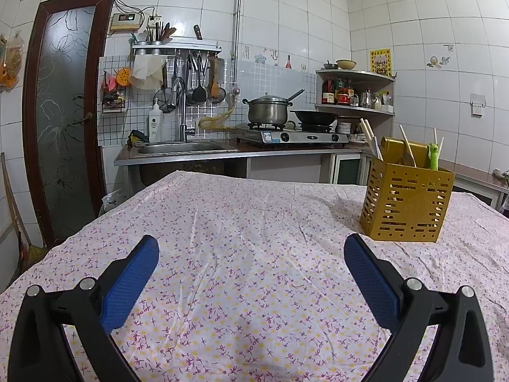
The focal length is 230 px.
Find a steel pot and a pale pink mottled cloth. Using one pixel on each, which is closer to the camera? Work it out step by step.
Steel pot: at (269, 109), depth ≈ 129.0 cm
Pale pink mottled cloth: at (251, 311), depth ≈ 19.0 cm
Compare the depths: 19.0 < 129.0
Closer to the camera: pale pink mottled cloth
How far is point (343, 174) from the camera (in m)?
1.455
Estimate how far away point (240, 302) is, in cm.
20.2
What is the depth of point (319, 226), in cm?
36.7
